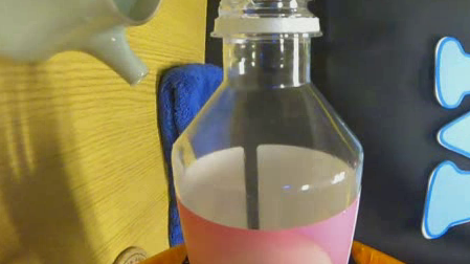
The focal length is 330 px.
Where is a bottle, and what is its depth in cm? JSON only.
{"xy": [266, 153], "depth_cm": 7.8}
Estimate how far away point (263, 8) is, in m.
0.082
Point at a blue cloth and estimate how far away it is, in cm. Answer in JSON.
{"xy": [186, 85], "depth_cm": 35.8}
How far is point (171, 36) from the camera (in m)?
0.361
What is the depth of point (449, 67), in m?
0.450
